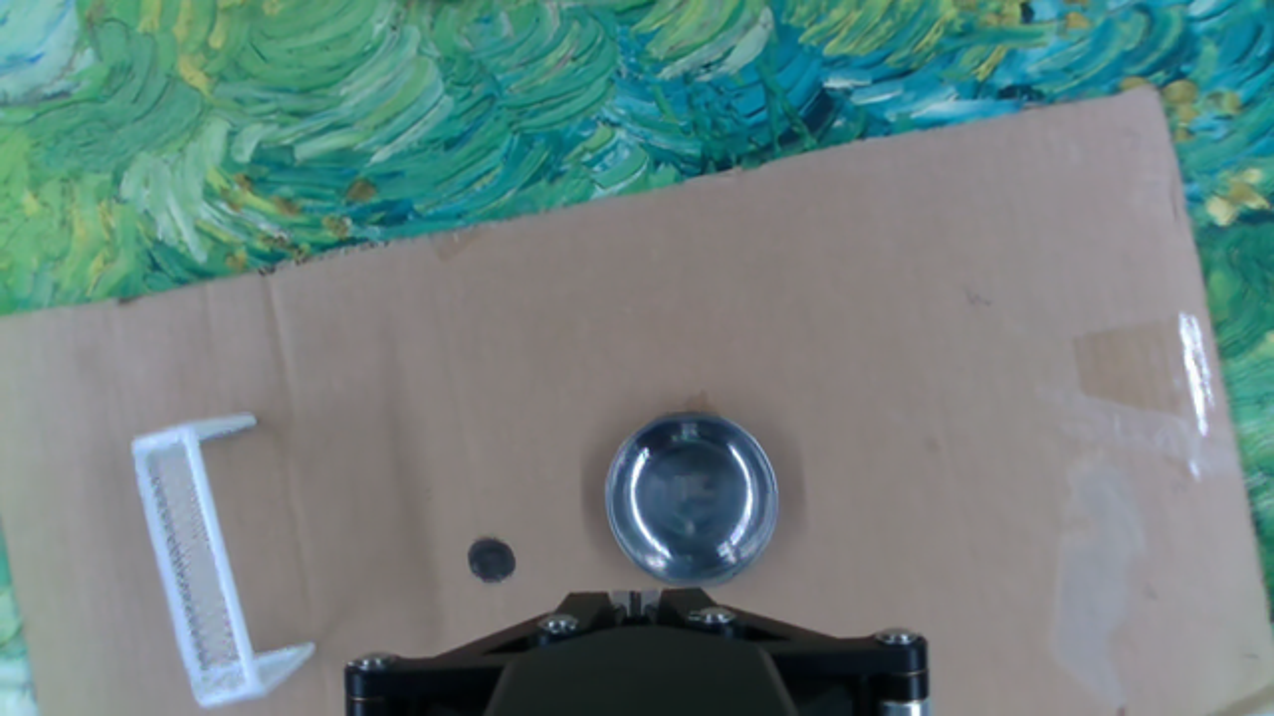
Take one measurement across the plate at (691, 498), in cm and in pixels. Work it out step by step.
True size ≈ 7.9 cm
Opposite edges: (606, 499), (777, 499)
Size in the image = 777 - 606 = 171 px
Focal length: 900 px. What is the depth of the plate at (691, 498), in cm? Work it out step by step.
Distance from the camera = focal length × true size / size in the image = 900 × 7.9 / 171 = 41.6 cm
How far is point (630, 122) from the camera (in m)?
0.437
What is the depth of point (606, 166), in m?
0.437
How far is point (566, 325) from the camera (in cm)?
43.1
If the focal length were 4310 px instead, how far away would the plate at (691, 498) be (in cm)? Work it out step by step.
Distance from the camera = focal length × true size / size in the image = 4310 × 7.9 / 171 = 199.1 cm
